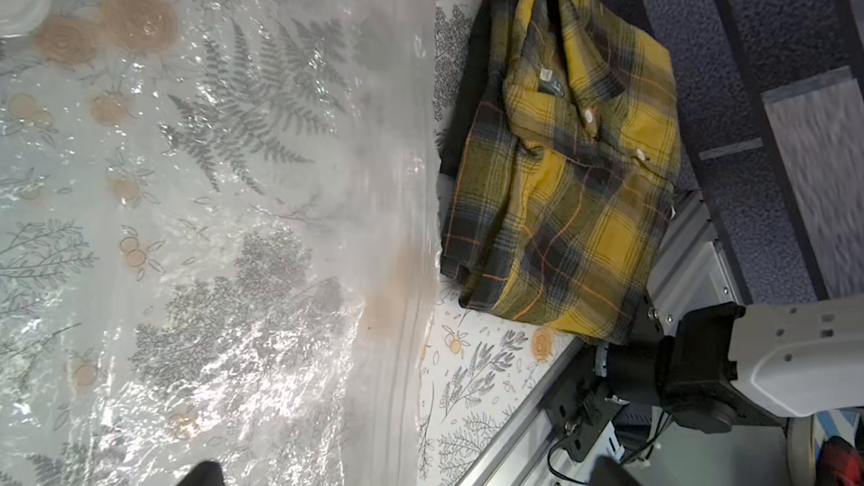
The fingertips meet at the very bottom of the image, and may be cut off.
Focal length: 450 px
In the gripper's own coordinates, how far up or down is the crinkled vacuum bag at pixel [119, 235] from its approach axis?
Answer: 3.2 cm down
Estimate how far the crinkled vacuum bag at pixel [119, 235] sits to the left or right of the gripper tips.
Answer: 15.7 cm left
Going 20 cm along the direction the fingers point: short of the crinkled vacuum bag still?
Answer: No
